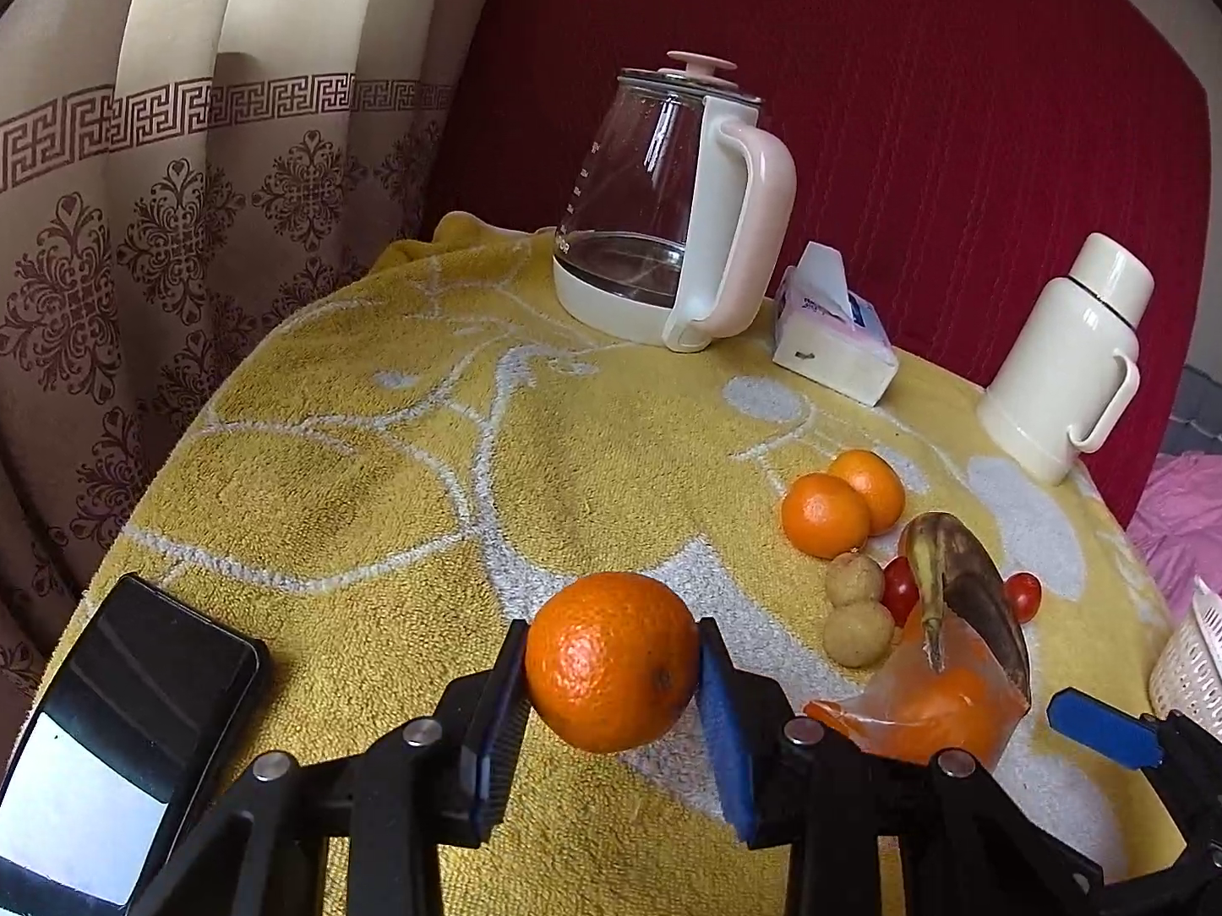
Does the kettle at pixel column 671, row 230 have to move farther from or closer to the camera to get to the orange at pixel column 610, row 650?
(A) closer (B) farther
A
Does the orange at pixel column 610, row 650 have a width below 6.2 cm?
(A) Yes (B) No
A
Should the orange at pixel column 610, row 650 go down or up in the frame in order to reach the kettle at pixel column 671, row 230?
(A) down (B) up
B
